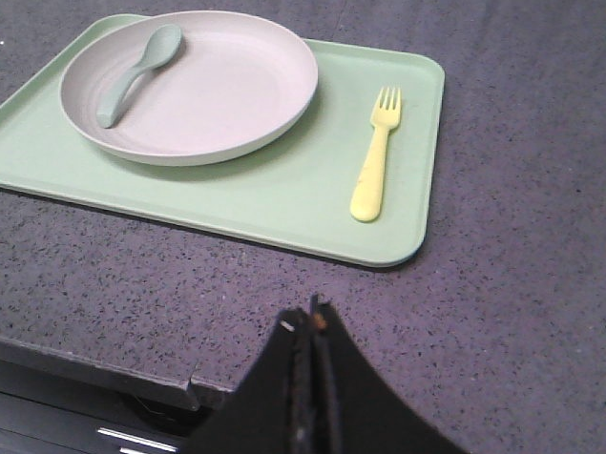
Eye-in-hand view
Q1. Please report the distance between the lens and the fork at column 374, row 155.
A1. 38.1 centimeters

Q2. What is the depth value of the plate at column 226, row 93?
A2. 44.1 centimeters

Q3. In the actual world, the fork at column 374, row 155 is how far from the plate at column 226, row 93?
A3. 15.8 centimeters

Q4. How much depth separates the spot at column 480, row 336 from the spot at column 375, row 92?
A4. 15.7 centimeters

